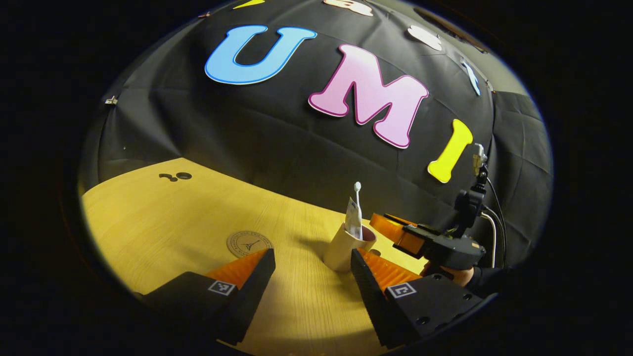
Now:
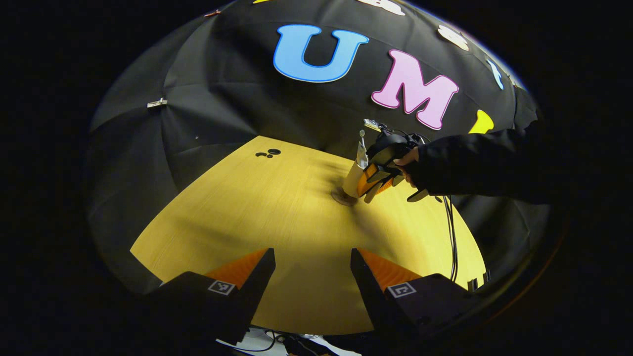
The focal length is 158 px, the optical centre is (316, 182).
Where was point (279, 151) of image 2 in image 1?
[190, 176]
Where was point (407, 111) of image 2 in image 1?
[360, 120]
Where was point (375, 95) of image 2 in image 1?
[313, 97]
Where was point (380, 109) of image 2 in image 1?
[321, 118]
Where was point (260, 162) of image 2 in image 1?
[159, 184]
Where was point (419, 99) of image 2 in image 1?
[377, 104]
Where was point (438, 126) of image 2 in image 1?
[404, 144]
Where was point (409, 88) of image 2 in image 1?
[362, 90]
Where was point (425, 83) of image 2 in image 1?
[385, 84]
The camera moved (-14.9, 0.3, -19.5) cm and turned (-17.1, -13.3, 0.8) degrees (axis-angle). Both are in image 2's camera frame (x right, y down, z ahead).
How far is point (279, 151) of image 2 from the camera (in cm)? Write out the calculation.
Match in image 1: (190, 176)
Lens distortion: too large to triangulate
Depth by eye ≈ 63.1 cm
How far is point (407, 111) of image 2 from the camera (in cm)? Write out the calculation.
Match in image 1: (360, 120)
Lens distortion: too large to triangulate
Depth by eye ≈ 49.9 cm
